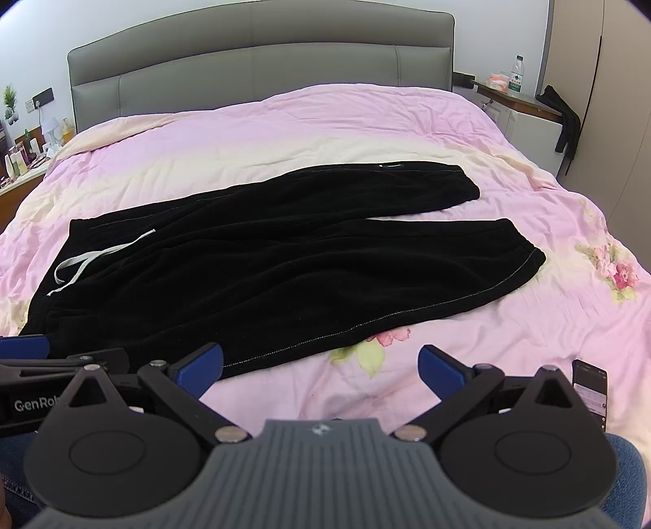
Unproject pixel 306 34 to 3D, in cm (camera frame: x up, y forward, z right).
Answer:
(101.1, 99.9, -7.3)

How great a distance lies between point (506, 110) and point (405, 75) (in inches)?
21.19

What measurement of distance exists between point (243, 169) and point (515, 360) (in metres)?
0.64

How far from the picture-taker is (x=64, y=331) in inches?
12.64

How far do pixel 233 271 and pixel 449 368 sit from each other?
36.9cm

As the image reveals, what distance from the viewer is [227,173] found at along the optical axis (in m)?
0.64

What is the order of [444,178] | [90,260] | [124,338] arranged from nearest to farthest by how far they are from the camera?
1. [124,338]
2. [90,260]
3. [444,178]

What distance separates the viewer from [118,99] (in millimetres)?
970

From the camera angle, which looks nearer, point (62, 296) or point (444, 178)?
point (62, 296)

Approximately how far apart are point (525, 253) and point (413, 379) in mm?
339

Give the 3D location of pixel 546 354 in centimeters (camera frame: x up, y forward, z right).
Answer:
(-10.2, 30.5, 28.2)

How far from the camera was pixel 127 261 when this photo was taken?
1.357 feet

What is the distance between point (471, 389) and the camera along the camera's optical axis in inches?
2.90

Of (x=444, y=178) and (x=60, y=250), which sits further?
(x=444, y=178)

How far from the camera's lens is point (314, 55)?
1.04 meters

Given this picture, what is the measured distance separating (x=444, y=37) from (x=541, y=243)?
122.6cm

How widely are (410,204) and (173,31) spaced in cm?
126.5

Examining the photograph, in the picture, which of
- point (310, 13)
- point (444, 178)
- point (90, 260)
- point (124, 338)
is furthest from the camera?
point (310, 13)

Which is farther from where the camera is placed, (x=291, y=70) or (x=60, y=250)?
(x=291, y=70)

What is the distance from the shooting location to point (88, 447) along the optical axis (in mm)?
43

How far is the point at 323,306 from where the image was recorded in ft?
1.25

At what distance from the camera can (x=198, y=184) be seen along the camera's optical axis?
0.61m

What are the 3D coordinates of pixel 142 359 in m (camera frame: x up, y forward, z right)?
(-0.103, 0.314, -0.220)
